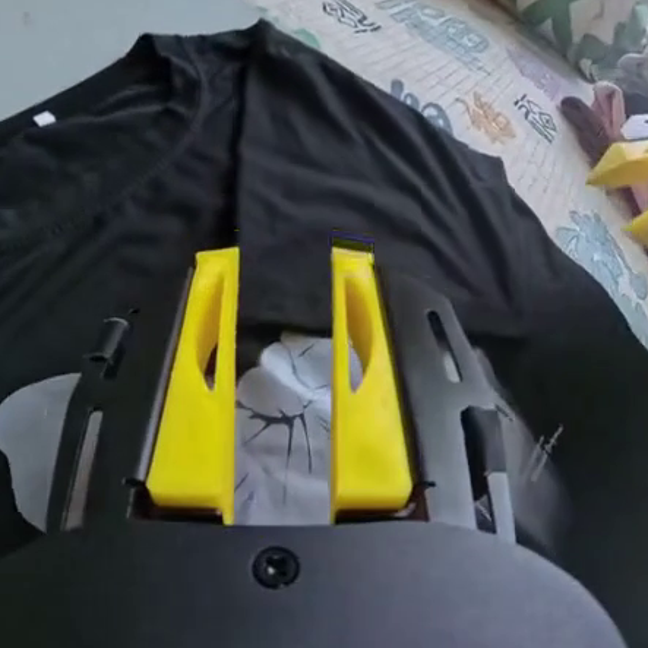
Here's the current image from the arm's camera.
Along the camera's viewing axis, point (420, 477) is 6.9cm out.
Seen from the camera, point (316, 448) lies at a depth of 18.1cm.
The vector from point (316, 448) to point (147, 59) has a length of 26.2cm.
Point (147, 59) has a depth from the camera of 22.0cm.
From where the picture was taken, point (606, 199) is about 37.9cm away.
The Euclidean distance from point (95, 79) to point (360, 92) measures 18.6cm.
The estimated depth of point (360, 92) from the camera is 26.3cm.
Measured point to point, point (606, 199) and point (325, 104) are 33.8cm apart.
